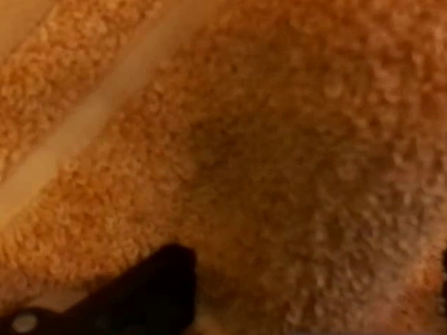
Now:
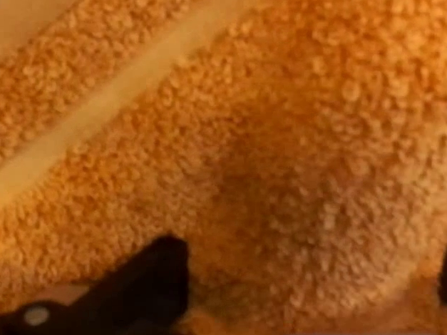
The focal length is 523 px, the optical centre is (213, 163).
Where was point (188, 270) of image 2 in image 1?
moved
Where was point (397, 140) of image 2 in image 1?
moved
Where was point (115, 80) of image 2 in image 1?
moved
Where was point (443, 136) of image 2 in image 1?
moved
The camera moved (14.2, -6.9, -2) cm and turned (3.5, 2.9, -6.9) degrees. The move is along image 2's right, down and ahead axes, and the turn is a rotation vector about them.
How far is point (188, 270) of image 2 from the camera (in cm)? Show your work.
Match in image 1: it moved, so can't triangulate
Depth by eye ≈ 12.9 cm
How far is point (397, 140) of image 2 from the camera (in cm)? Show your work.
Match in image 1: it moved, so can't triangulate
Depth by eye ≈ 11.5 cm
